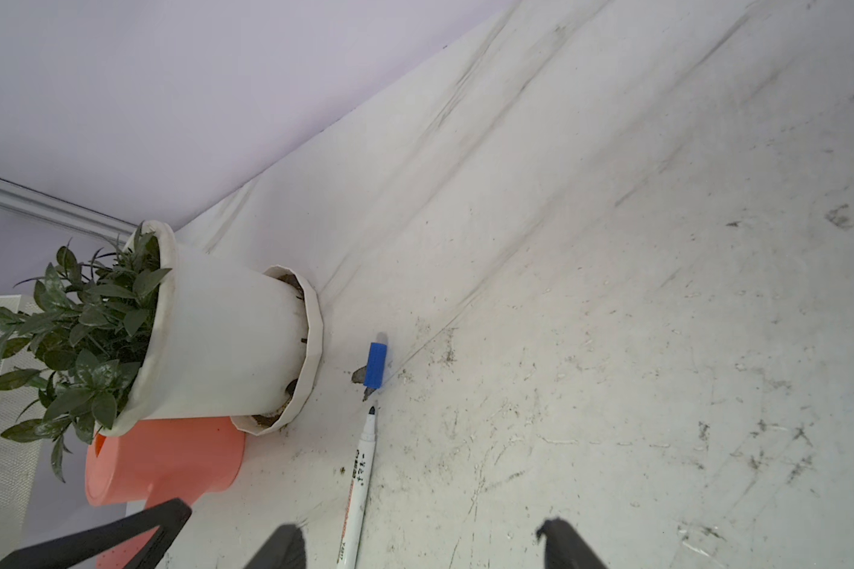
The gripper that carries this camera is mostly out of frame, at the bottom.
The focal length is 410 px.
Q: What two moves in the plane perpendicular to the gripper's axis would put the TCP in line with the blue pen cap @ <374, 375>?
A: Left: 37 mm; down: 101 mm
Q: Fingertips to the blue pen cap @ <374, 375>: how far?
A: 237 mm
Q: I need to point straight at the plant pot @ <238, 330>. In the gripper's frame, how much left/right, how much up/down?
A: Left: 152 mm; down: 75 mm
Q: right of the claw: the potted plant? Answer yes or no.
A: No
